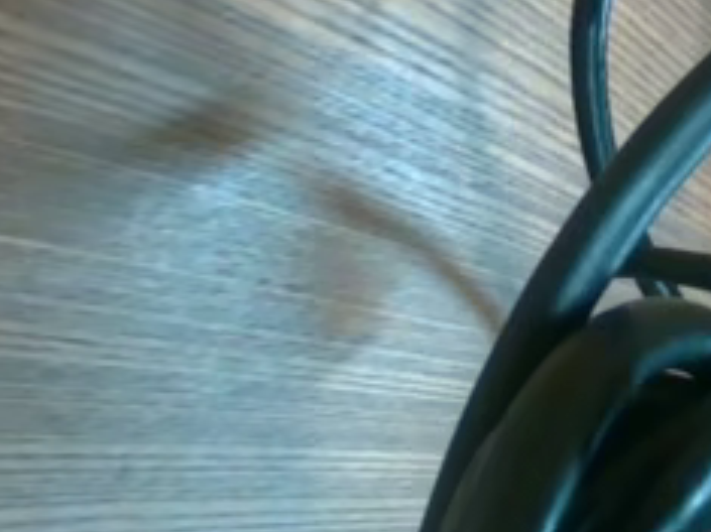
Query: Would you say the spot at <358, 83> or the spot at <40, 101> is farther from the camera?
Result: The spot at <358, 83>.
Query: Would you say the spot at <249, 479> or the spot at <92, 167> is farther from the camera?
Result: The spot at <249, 479>.
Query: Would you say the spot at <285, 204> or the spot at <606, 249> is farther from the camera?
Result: The spot at <285, 204>.
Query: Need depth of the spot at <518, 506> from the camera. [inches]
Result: 3 inches.
